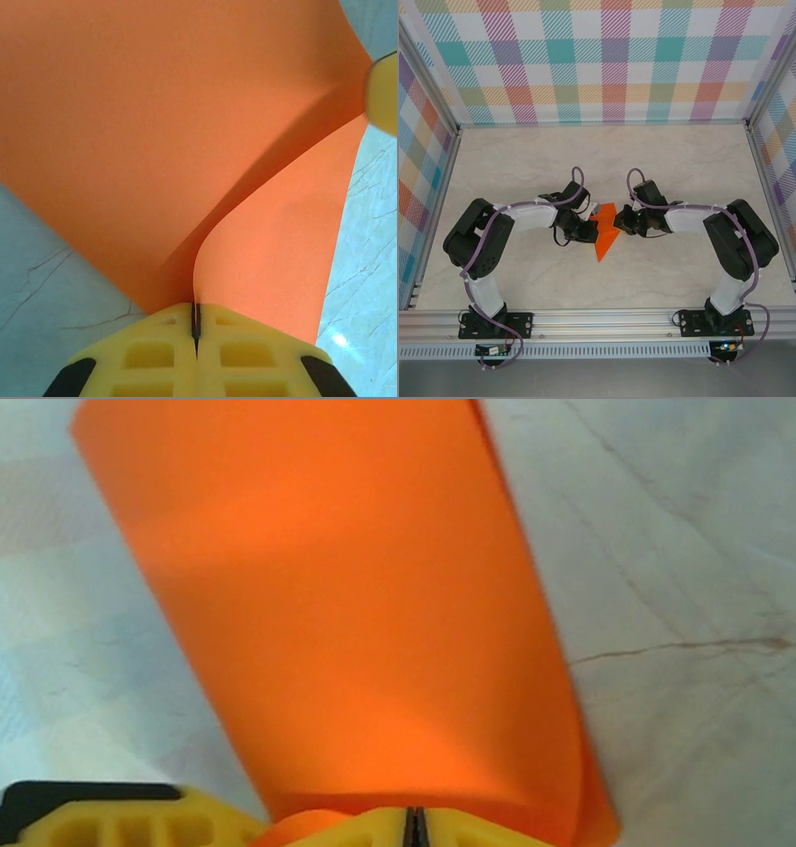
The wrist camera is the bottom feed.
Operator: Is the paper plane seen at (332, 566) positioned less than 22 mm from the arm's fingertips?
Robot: no
